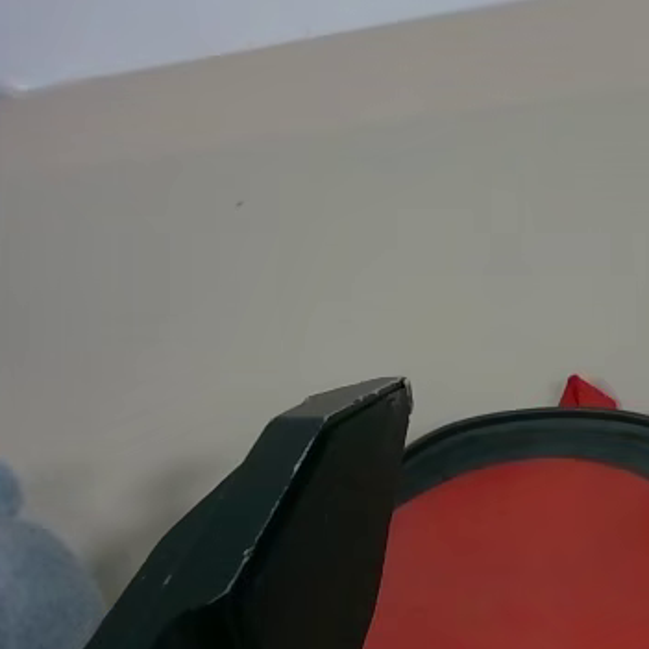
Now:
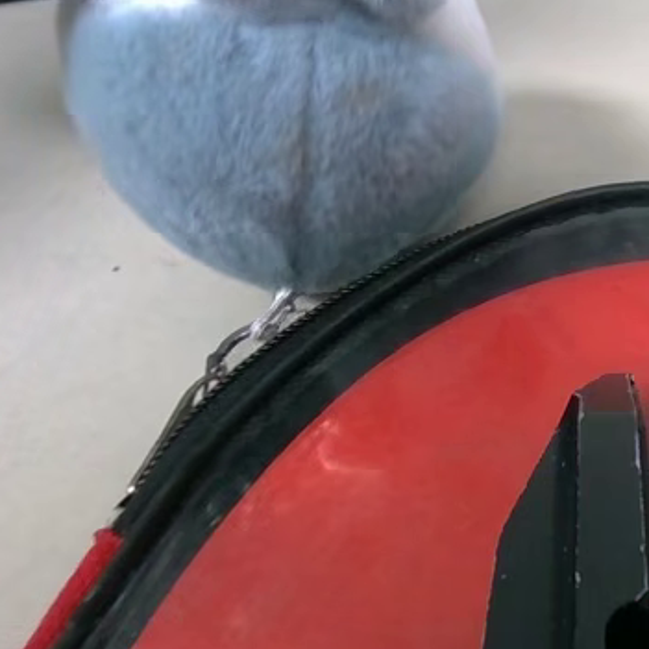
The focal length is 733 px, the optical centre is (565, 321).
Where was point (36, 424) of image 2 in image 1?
out of view
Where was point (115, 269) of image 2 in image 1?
out of view
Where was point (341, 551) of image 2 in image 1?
out of view
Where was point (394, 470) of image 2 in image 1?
out of view
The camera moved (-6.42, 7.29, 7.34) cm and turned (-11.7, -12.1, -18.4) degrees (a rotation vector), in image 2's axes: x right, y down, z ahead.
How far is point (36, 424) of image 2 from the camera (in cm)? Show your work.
Same point in image 1: out of view, so can't triangulate
Estimated depth ≈ 14.6 cm
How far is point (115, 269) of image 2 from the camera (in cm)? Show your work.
Same point in image 1: out of view, so can't triangulate
Estimated depth ≈ 17.1 cm
